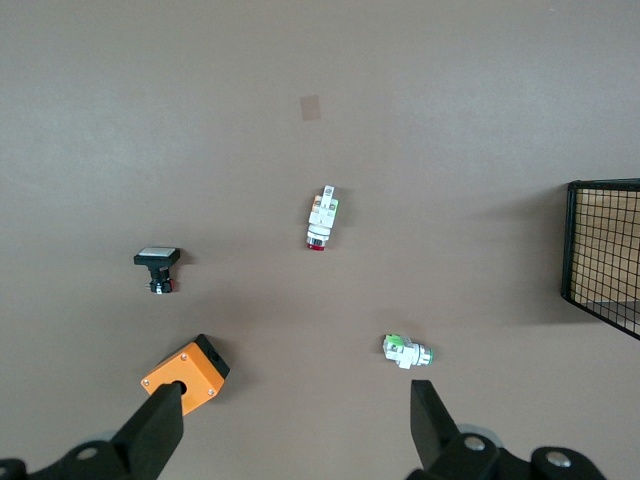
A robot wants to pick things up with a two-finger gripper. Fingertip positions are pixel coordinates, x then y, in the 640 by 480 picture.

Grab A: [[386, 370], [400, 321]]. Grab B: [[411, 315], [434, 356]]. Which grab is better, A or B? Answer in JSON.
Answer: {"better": "A", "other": "slips"}

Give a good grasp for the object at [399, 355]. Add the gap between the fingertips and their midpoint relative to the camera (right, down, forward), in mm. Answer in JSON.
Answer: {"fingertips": [[392, 326], [416, 366]], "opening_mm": 68, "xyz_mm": [111, 141, 531]}

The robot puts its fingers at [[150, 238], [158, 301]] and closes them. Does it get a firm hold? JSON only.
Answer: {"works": true}

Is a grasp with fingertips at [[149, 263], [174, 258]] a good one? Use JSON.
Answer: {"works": false, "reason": "too_narrow"}

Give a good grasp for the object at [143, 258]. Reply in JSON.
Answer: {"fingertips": [[131, 268], [193, 259]]}

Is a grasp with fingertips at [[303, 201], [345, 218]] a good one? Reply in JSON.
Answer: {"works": true}

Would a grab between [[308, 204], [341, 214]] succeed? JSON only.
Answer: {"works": true}

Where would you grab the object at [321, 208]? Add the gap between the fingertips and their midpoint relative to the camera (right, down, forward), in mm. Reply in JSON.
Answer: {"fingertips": [[304, 212], [341, 222]], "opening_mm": 50, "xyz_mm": [-1, -35, 503]}

